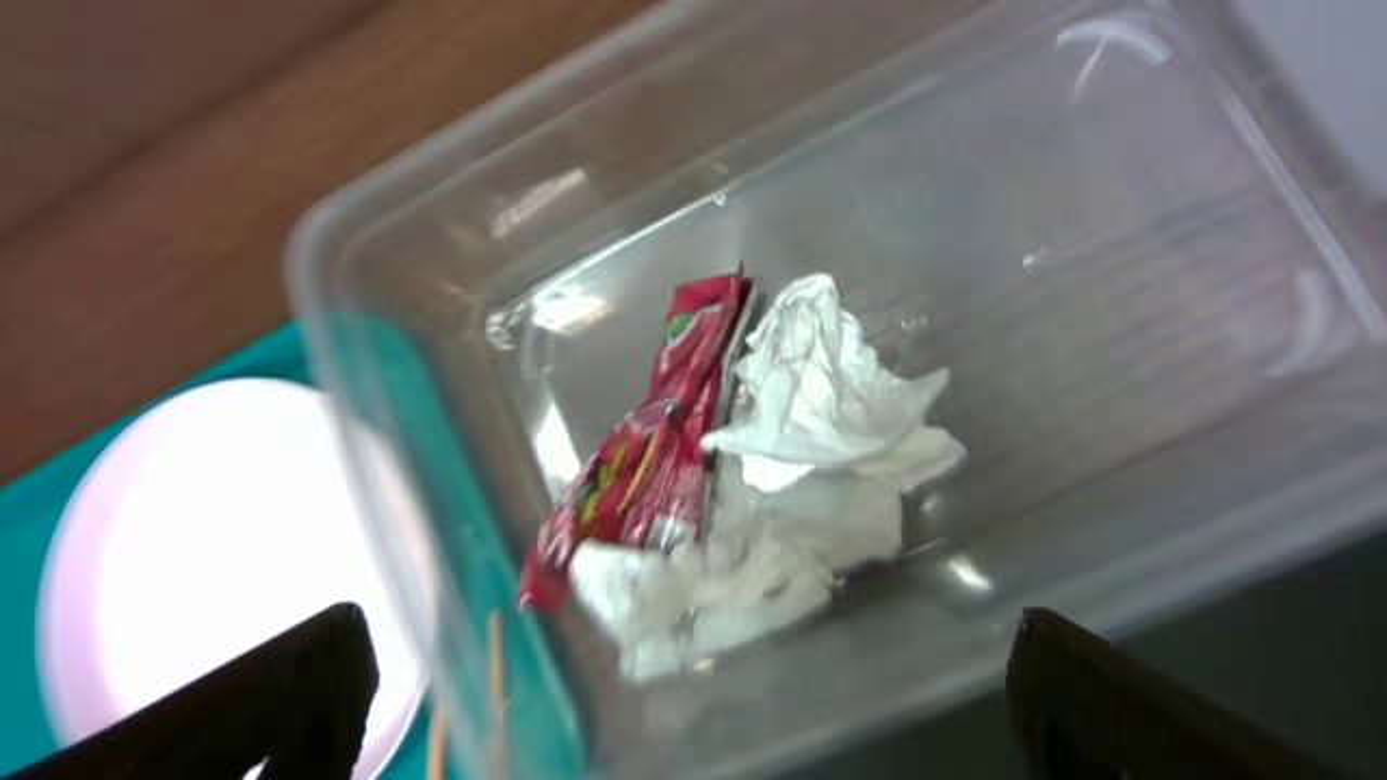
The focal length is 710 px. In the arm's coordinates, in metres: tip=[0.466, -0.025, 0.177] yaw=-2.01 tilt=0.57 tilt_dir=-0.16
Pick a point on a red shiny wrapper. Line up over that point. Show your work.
Red shiny wrapper: at (633, 497)
Spot straight below the gripper: (764, 542)
Error right in the picture ~ -0.042 m
Error up in the picture ~ 0.014 m
Picture right, in the arm's axes = (cos(yaw), sin(yaw)) = (cos(-2.01), sin(-2.01)) = (-0.425, -0.905)
Picture up, in the arm's axes = (-sin(yaw), cos(yaw)) = (0.905, -0.425)
Move = error right * picture right + error up * picture up = -0.042 * (-0.425, -0.905) + 0.014 * (0.905, -0.425) = (0.031, 0.032) m
New position = tip + move = (0.466, -0.025) + (0.031, 0.032) = (0.497, 0.007) m
Distance to move = sqrt(0.031**2 + 0.032**2) = 0.045 m
Lined up before moving (within 0.02 m)? 0.045 >= 0.02, so no
